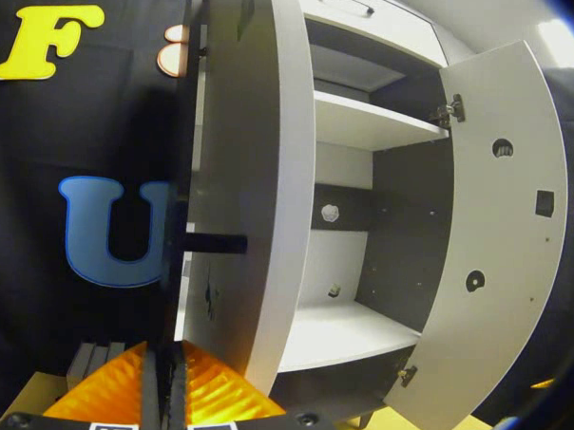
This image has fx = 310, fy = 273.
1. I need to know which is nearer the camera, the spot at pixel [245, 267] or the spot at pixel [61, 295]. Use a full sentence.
Of the spot at pixel [245, 267] and the spot at pixel [61, 295], the shallower in depth is the spot at pixel [245, 267].
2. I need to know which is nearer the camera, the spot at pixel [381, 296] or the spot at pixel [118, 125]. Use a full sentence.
Of the spot at pixel [381, 296] and the spot at pixel [118, 125], the shallower in depth is the spot at pixel [118, 125].
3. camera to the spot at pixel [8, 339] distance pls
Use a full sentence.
The spot at pixel [8, 339] appears at a camera distance of 47.3 cm.
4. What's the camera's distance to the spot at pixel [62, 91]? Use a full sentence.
Looking through the camera, the spot at pixel [62, 91] is about 52.3 cm away.
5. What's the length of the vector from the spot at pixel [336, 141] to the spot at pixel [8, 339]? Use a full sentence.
The distance from the spot at pixel [336, 141] to the spot at pixel [8, 339] is 101.3 cm.
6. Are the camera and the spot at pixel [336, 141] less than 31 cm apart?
No.
